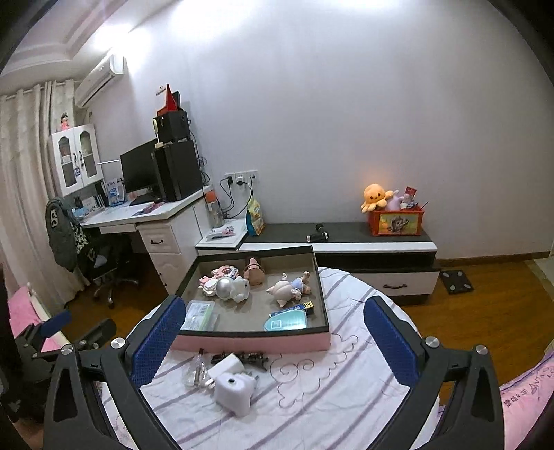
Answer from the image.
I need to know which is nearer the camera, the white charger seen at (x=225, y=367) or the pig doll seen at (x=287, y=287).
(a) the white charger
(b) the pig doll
a
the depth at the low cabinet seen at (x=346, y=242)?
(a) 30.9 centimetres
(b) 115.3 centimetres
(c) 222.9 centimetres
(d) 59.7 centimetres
b
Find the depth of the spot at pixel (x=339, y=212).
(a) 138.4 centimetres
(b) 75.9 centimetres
a
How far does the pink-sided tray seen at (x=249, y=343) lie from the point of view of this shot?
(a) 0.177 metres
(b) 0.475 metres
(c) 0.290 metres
c
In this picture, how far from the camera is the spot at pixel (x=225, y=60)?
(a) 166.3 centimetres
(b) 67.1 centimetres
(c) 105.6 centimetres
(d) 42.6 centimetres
c
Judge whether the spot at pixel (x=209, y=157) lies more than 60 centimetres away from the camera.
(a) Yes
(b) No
a
